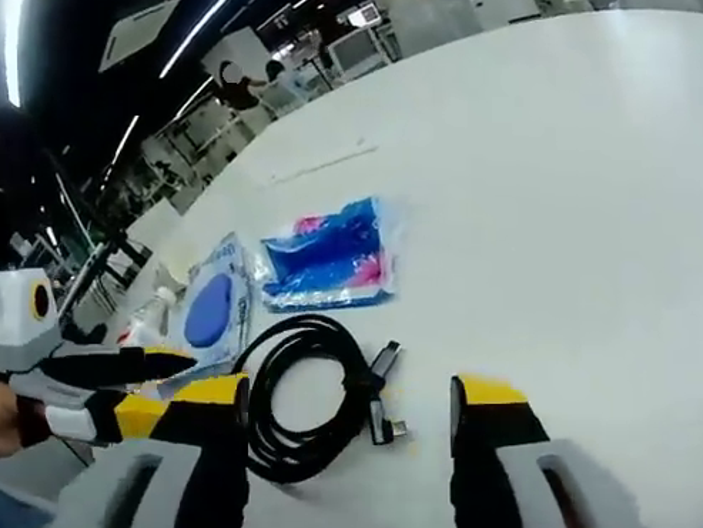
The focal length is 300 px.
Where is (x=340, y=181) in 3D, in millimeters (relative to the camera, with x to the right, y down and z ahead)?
(-14, -105, 377)

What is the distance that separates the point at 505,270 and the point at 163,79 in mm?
6096

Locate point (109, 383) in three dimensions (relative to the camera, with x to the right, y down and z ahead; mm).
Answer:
(-194, 101, 170)

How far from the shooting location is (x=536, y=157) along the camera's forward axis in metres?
0.213

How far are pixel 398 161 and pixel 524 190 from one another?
0.166m

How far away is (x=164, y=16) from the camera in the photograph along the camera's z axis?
7.004ft

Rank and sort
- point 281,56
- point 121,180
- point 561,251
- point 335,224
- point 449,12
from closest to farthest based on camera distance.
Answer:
point 561,251 → point 335,224 → point 449,12 → point 281,56 → point 121,180

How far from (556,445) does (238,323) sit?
0.269 metres

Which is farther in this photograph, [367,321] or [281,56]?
[281,56]

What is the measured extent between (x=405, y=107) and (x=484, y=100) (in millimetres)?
155

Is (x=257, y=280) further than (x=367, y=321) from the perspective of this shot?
Yes

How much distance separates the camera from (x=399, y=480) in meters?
0.121

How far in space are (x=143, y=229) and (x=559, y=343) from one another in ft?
8.262

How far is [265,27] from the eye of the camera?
9.106ft

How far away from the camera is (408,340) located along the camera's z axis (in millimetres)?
179

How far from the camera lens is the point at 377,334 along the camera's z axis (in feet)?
0.636

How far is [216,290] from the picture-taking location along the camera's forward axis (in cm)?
33.3

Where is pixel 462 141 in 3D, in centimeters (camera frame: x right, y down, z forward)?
(12.1, -13.0, 29.0)

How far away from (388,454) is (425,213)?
18.8 centimetres

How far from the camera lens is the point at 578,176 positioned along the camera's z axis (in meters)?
0.176

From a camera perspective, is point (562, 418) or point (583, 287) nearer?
point (562, 418)

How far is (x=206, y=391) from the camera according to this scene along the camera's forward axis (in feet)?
0.283

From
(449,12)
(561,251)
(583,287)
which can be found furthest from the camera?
(449,12)
